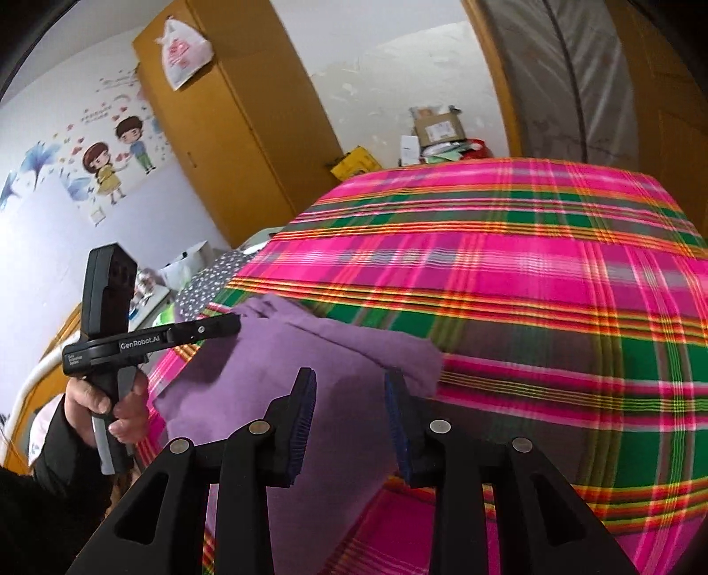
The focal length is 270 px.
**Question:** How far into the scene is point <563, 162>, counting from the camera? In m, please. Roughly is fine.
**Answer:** 0.36 meters

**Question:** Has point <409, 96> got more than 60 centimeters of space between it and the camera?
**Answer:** yep

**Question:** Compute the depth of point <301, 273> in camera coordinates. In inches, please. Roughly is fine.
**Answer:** 15 inches

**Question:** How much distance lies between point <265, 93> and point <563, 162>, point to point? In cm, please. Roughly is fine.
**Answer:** 126 centimeters

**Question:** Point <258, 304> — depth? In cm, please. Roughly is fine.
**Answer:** 27 centimeters

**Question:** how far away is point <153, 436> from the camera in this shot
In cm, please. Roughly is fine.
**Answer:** 23 centimeters

